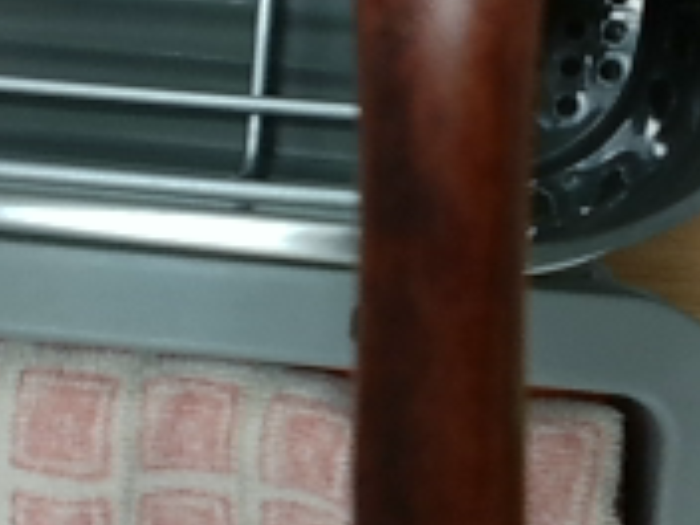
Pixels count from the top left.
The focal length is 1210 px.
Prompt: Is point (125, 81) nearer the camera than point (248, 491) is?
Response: no

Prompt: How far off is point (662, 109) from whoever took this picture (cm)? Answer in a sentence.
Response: Measured from the camera, point (662, 109) is 24.5 cm away.

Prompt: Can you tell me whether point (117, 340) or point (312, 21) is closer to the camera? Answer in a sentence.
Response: In the comparison between point (117, 340) and point (312, 21), the closer to the camera is point (117, 340).

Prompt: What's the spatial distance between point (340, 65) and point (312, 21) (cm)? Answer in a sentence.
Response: Measured point to point, point (340, 65) and point (312, 21) are 1.2 cm apart.

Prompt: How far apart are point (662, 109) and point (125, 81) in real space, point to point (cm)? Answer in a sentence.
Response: The actual distance between point (662, 109) and point (125, 81) is close to 11.8 cm.

